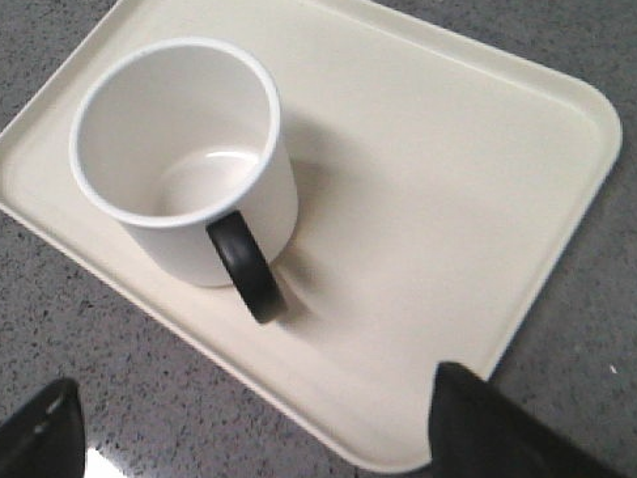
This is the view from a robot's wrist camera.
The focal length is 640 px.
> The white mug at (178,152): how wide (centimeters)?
Around 11.3 cm
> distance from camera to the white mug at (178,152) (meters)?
Around 0.352 m
